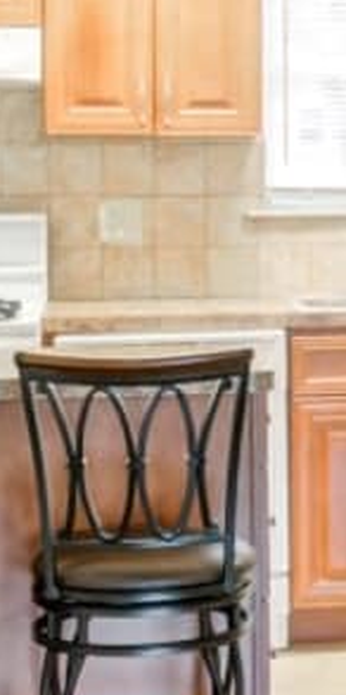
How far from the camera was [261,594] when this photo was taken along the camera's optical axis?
8.23ft

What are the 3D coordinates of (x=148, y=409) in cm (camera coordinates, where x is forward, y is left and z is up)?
(219, 5, -11)

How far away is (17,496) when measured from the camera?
2393 mm

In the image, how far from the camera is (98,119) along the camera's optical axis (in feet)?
11.7

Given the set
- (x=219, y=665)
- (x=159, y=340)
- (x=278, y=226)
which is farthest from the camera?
(x=278, y=226)

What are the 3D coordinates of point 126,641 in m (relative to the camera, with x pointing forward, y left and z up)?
(2.45, 0.10, -0.59)

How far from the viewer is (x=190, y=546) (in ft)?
7.07

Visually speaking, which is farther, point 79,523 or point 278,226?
point 278,226

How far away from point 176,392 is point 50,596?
1.38 feet

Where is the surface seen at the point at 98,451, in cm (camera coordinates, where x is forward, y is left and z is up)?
(238, 15, -21)

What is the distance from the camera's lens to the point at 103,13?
352 cm

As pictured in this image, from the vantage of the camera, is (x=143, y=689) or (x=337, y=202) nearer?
(x=143, y=689)

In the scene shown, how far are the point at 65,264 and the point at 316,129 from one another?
0.99 meters

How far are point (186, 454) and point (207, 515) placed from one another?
0.25 metres

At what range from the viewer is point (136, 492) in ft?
6.99

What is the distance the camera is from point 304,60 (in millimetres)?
3965

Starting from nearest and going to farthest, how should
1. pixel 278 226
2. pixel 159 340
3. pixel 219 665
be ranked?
pixel 219 665 → pixel 159 340 → pixel 278 226

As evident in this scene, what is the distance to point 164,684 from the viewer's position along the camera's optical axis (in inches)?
98.0

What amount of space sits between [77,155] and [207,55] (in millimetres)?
592

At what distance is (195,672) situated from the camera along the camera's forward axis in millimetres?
2499

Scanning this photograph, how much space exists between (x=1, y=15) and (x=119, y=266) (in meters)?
0.95

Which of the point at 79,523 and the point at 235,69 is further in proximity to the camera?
the point at 235,69

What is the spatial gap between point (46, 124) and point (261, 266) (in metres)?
0.93
